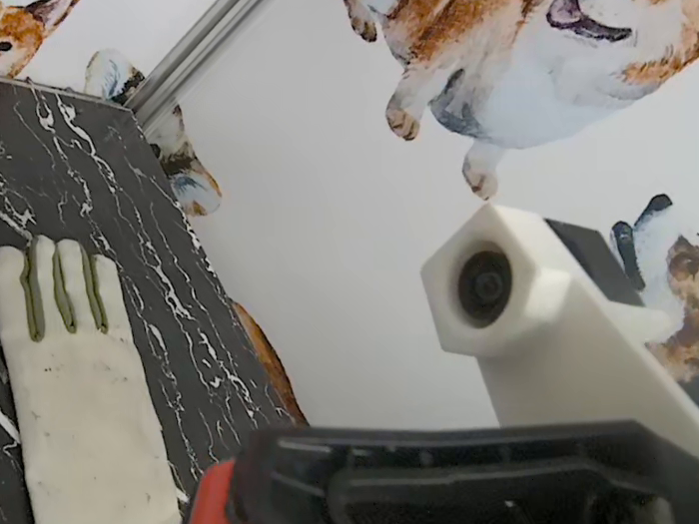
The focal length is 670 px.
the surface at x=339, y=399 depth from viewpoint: 76 centimetres
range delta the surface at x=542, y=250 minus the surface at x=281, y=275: -59 centimetres
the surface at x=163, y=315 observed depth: 63 centimetres
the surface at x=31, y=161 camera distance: 59 centimetres
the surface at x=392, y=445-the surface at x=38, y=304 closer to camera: the surface at x=392, y=445
